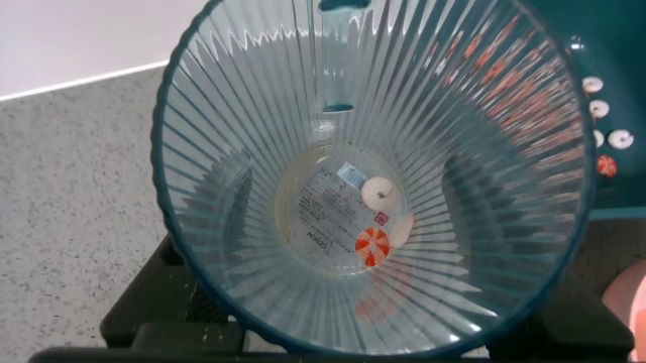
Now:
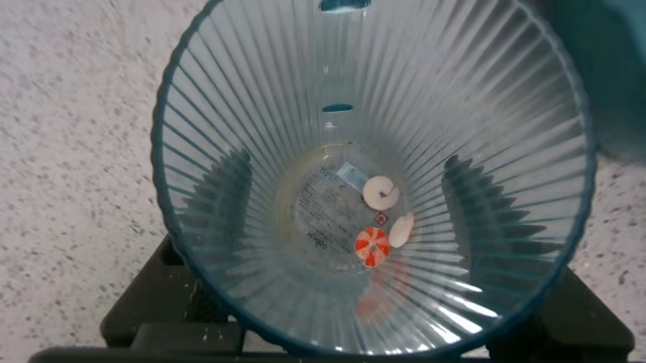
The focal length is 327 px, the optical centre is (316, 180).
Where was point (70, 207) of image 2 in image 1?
[141, 233]
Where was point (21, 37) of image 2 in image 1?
[107, 118]
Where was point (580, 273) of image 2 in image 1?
hidden
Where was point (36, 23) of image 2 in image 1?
[117, 109]
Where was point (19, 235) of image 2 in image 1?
[106, 252]
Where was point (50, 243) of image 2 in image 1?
[128, 257]
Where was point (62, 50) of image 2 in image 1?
[134, 127]
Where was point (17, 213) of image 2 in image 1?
[104, 237]
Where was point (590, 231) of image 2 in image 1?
hidden
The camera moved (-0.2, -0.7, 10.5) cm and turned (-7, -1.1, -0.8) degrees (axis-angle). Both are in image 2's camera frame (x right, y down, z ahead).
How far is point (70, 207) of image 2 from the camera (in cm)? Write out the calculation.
Match in image 1: (141, 233)
Lens distortion: small
Corrected for the turn = (141, 233) rotated by (7, 1.1, 0.8) degrees = (151, 190)
Disparity in x = 151 - 70 = 81 px
Pixels from centre = 151 - 316 = -165 px
Depth = (focal length * move right - pixels from centre * move ahead) / disparity = (327 * (-0.2) - (-165) * 10.5) / 81 = (-65.4 - (-1732.5)) / 81 = 1667.1 / 81 = 20.6 cm
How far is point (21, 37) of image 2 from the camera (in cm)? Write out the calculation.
Match in image 1: (107, 118)
Lens distortion: small
Corrected for the turn = (107, 118) rotated by (7, 1.1, 0.8) degrees = (110, 73)
Disparity in x = 110 - 21 = 89 px
Pixels from centre = 110 - 316 = -206 px
Depth = (focal length * move right - pixels from centre * move ahead) / disparity = (327 * (-0.2) - (-206) * 10.5) / 89 = (-65.4 - (-2163)) / 89 = 2097.6 / 89 = 23.6 cm
